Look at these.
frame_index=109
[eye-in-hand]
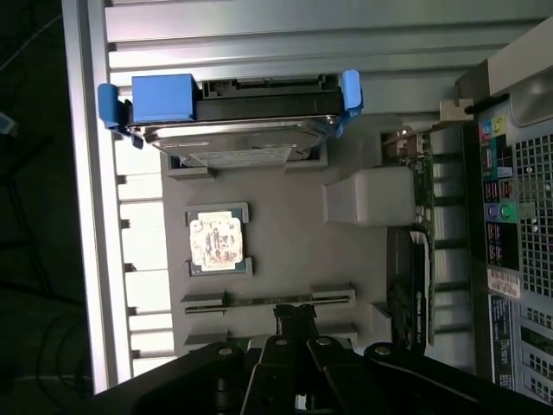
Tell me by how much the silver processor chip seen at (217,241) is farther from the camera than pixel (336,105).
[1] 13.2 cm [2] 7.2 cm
1
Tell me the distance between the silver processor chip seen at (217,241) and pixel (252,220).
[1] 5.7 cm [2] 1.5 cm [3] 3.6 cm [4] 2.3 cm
3
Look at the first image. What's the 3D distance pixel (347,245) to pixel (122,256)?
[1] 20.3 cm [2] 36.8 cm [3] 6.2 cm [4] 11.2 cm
1
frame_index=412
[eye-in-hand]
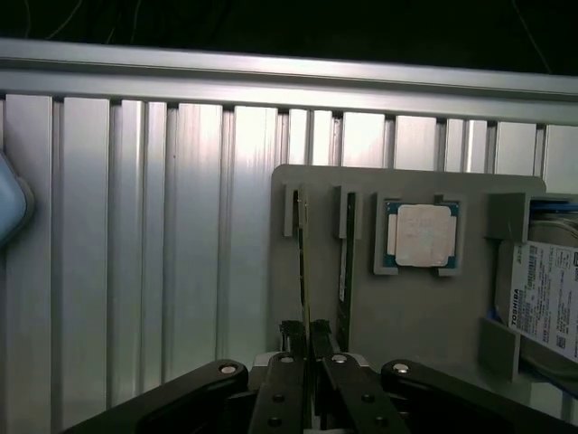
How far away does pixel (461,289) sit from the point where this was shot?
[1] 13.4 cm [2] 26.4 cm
2
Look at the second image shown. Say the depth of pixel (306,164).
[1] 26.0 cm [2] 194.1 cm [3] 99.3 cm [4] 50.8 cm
1
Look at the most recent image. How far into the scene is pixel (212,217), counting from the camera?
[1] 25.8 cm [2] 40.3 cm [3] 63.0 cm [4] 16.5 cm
1
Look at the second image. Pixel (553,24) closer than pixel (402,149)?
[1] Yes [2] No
2
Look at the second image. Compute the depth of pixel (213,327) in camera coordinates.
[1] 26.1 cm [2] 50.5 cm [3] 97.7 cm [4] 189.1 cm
1
